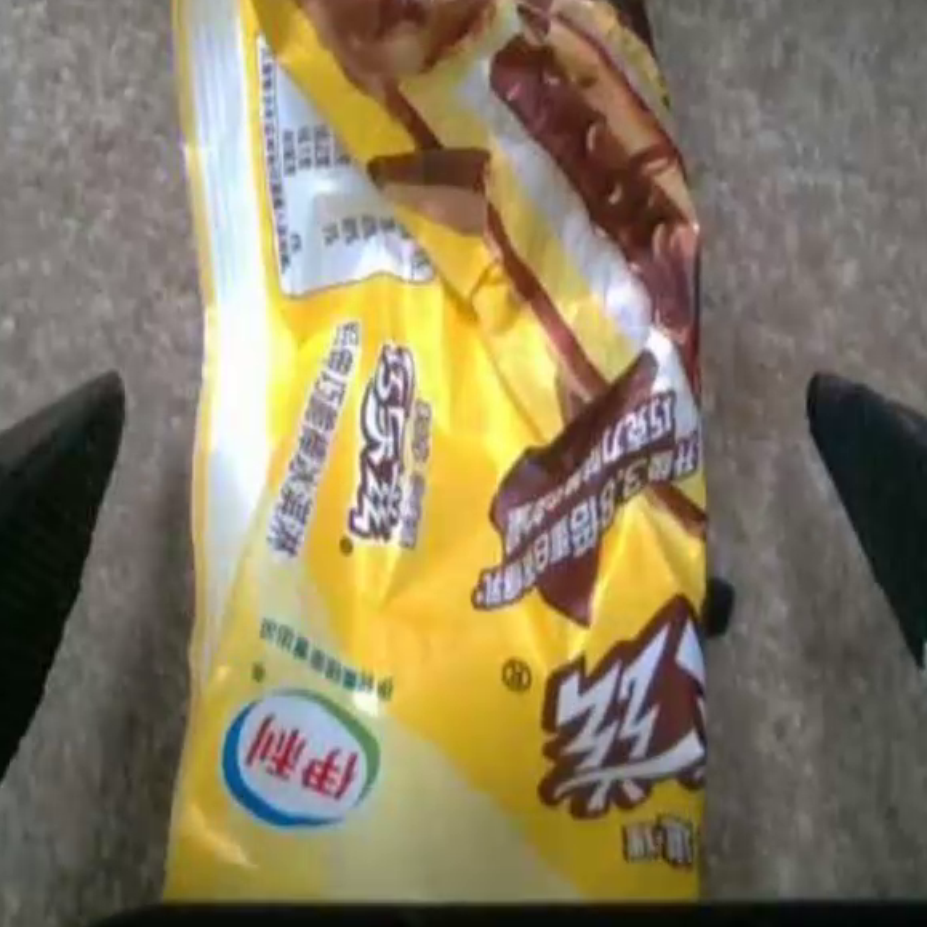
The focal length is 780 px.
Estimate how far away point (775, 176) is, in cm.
15.0
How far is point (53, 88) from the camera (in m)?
0.16
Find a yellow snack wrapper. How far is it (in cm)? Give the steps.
Pixel: (460, 341)
Opposite edges: (205, 356), (698, 359)
Apparent span = √((698 - 205)² + (359 - 356)²) = 493 px
True span ≈ 8.0 cm
Depth = focal length · true span / apparent span = 780 · 8.0 / 493 = 12.7 cm
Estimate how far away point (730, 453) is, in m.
0.14
